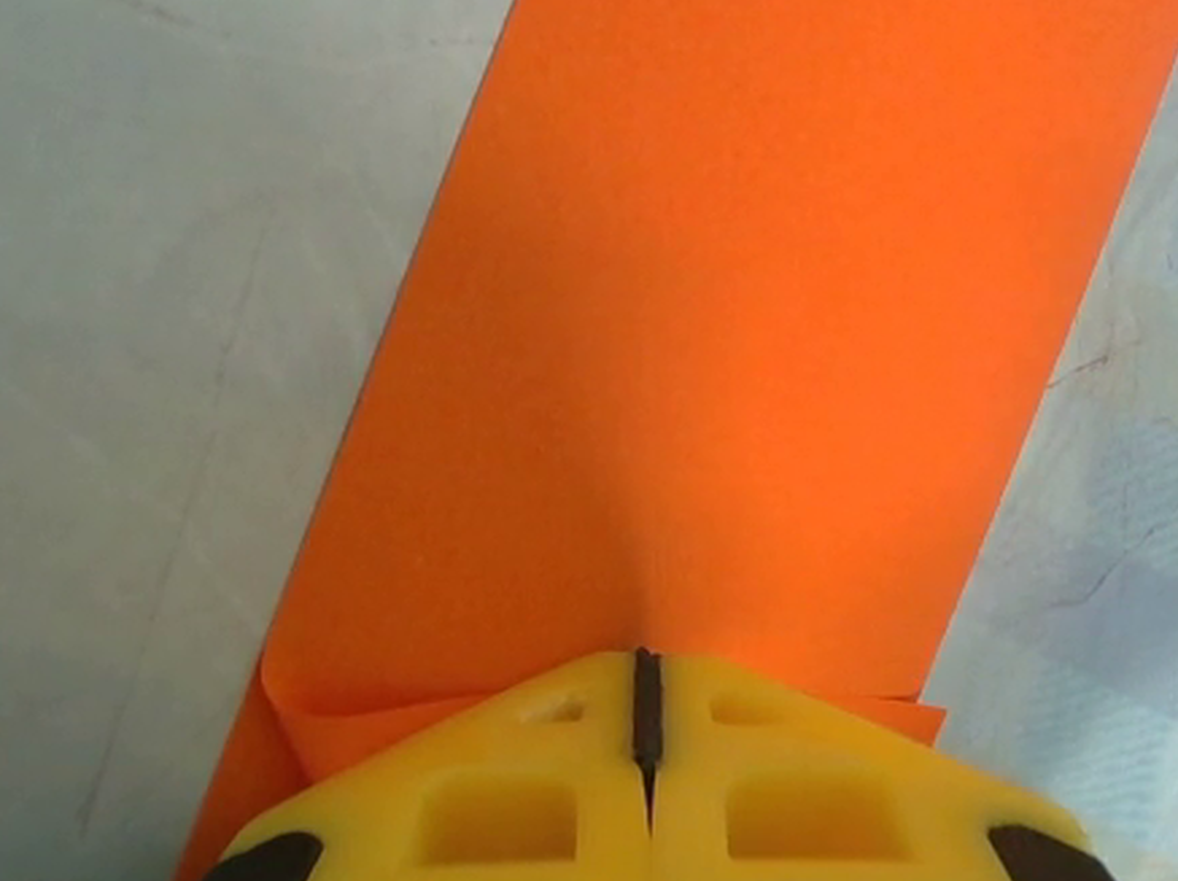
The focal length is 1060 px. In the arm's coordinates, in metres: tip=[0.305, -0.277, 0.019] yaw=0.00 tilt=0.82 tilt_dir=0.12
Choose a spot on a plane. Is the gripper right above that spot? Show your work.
Plane: at (788, 206)
Going straight down, the gripper lands at: (625, 701)
Error right in the picture ≈ 0.017 m
Error up in the picture ≈ 0.042 m
Picture right, in the arm's axes = (cos(yaw), sin(yaw)) = (cos(0.00), sin(0.00)) = (1.000, 0.000)
Picture up, in the arm's axes = (-sin(yaw), cos(yaw)) = (0.000, 1.000)
Move = error right · picture right + error up · picture up = 0.017 · (1.000, 0.000) + 0.042 · (0.000, 1.000) = (0.017, 0.042) m
New position = tip + move = (0.305, -0.277) + (0.017, 0.042) = (0.322, -0.235) m
Length of the move = √(0.017² + 0.042²) = 0.045 m
Lined up (within 0.02 m)? 0.045 ≥ 0.02, so no
